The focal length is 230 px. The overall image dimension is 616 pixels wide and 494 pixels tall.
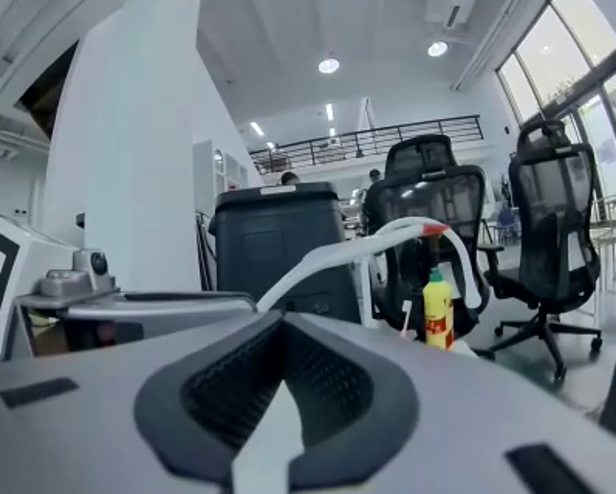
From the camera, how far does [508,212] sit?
410.8cm

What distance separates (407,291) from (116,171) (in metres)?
1.087

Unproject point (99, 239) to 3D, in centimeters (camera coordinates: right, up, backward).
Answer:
(-49.9, -0.3, -44.8)

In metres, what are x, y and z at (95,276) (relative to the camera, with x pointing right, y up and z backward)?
(-0.150, -0.028, -0.132)

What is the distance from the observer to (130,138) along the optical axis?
1.404ft

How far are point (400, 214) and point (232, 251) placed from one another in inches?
25.95

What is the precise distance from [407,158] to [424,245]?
360mm

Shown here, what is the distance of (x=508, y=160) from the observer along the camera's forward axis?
4255mm

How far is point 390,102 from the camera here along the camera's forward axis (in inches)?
199.59

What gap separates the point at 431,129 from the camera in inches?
194.12

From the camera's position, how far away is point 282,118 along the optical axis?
570.8 cm

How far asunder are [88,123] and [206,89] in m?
1.837

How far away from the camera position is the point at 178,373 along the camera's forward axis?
0.061 meters

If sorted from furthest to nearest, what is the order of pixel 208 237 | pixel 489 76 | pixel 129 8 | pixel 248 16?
pixel 489 76
pixel 248 16
pixel 208 237
pixel 129 8

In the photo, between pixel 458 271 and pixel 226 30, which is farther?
pixel 226 30

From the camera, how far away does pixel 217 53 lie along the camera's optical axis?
3695 millimetres

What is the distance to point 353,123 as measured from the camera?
5.831m

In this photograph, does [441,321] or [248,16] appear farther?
[248,16]

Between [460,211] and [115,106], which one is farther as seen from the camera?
[460,211]

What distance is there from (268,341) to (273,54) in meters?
5.727

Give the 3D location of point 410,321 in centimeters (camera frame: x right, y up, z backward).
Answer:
(41.8, -31.2, -92.9)

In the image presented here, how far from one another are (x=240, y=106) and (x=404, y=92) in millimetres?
4357

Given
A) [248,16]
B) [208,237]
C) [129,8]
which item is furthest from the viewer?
[248,16]
